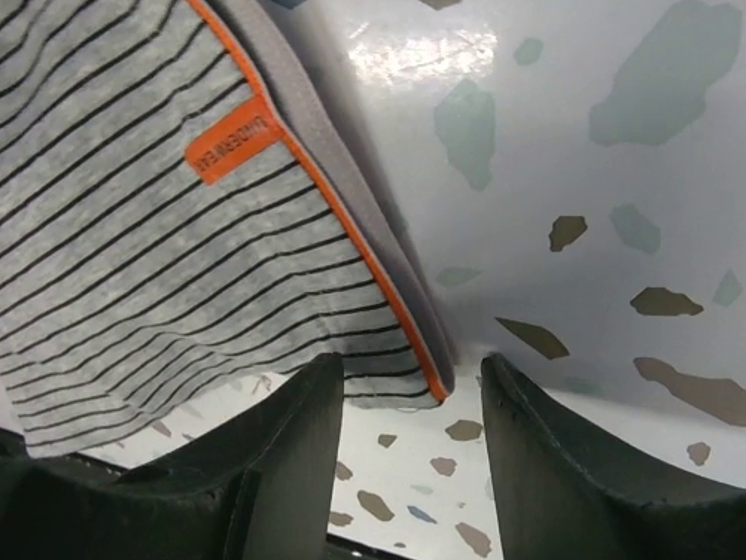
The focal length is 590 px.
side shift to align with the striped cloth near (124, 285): Left by 7.9cm
